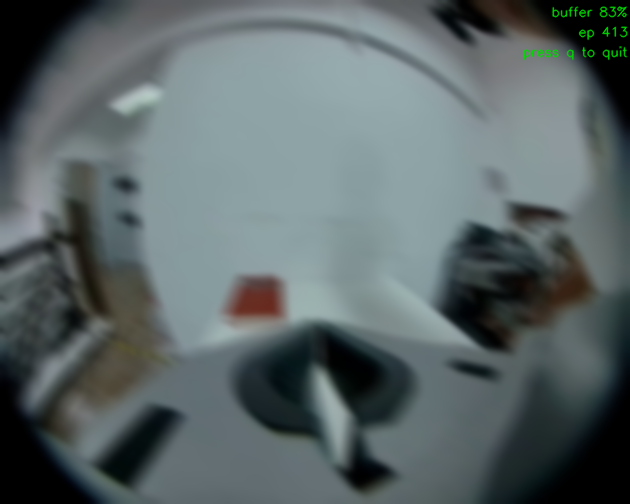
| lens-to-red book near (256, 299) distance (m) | 0.45 |
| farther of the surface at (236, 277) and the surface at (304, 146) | surface at (236, 277) |
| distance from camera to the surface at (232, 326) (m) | 0.37 |
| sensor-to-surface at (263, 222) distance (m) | 0.57 |
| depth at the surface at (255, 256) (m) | 0.60 |
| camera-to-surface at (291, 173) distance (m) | 0.53 |
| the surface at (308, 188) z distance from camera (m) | 0.56 |
